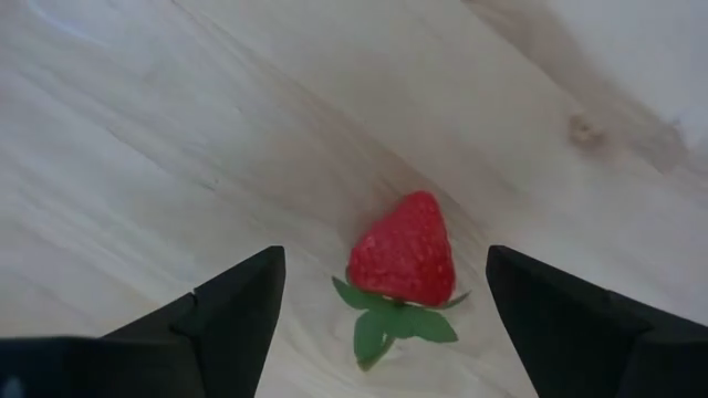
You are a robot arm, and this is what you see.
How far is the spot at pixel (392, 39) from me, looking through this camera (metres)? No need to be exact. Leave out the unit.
0.10
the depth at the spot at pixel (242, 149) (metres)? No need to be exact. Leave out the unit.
0.11
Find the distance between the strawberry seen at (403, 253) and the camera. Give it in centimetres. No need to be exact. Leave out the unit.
10
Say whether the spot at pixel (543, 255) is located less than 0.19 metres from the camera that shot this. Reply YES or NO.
YES
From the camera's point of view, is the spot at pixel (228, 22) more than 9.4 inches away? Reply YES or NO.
NO
